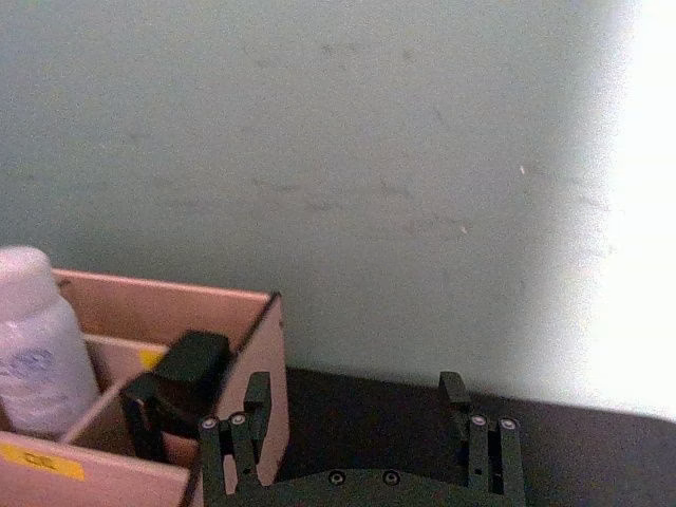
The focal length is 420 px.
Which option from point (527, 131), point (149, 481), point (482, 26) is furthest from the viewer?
point (527, 131)

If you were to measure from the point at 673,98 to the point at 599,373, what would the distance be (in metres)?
0.23

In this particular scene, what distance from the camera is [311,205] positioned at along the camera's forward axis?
1.156 ft

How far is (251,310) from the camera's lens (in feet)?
0.93

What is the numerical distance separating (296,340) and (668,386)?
338 mm

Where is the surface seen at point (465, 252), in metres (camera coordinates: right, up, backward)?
(0.108, 0.001, -0.345)

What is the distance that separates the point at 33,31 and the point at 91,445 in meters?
0.32

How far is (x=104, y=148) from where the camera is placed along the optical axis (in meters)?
0.37

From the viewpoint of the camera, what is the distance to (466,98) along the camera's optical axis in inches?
11.61

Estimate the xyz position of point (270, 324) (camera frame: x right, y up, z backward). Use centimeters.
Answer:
(-4.1, -4.5, -26.5)

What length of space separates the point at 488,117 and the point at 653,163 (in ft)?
0.39

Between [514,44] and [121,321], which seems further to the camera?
[121,321]

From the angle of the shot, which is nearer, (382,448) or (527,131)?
(527,131)

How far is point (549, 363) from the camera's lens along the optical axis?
37.5 cm

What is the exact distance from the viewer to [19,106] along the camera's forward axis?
1.191 ft

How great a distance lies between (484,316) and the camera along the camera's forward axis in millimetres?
367

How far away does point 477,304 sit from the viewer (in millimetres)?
363

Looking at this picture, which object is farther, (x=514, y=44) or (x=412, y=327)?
(x=412, y=327)

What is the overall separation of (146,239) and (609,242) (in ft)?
1.32

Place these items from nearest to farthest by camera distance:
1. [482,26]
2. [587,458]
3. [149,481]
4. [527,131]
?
[149,481]
[482,26]
[527,131]
[587,458]

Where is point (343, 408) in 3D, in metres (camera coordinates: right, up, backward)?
(0.008, -0.137, -0.368)

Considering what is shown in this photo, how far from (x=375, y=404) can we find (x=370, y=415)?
0.049ft

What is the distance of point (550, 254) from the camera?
1.090 ft
